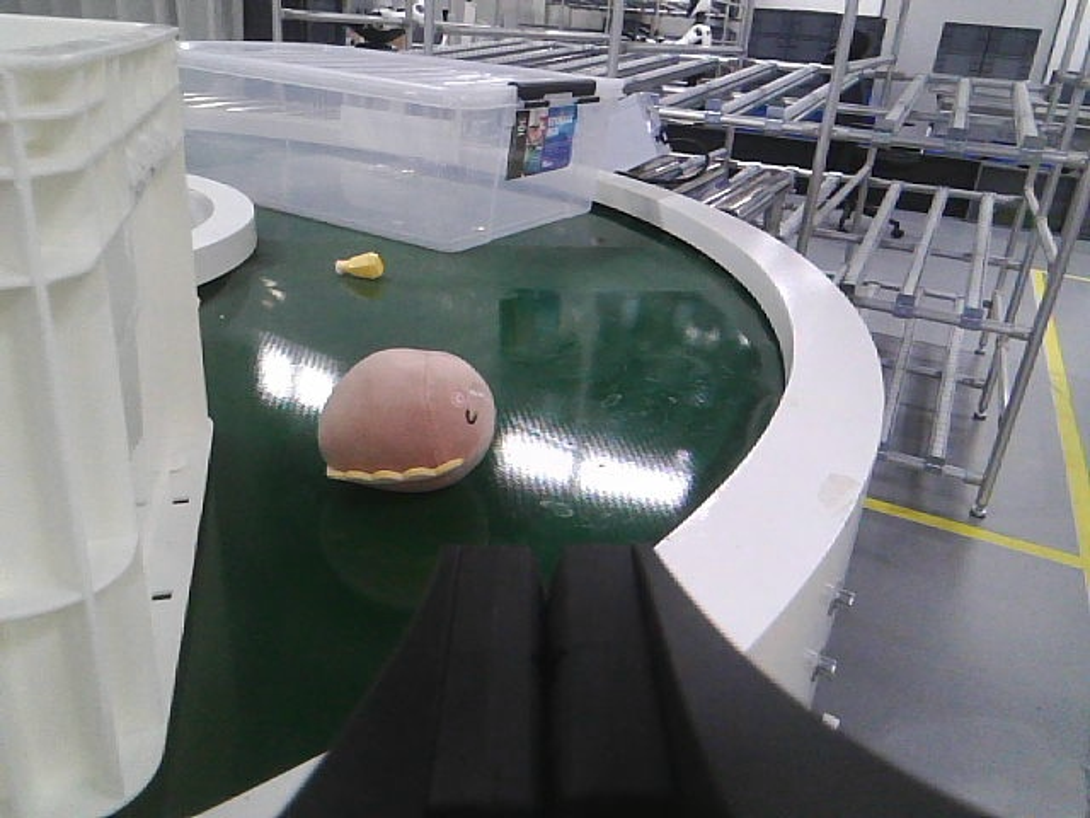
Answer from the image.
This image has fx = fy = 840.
(1) Quick one: is the pink plush at <407, 421> under 0.07m wide?
Solution: No
